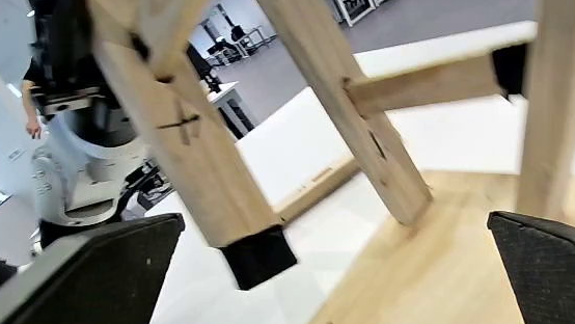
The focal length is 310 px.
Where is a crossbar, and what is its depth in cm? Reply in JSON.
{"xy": [432, 83], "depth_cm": 18.0}
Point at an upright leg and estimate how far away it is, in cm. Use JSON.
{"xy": [562, 75], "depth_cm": 12.6}
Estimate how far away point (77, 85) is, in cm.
18.1
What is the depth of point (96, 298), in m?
0.06
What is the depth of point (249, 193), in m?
0.17
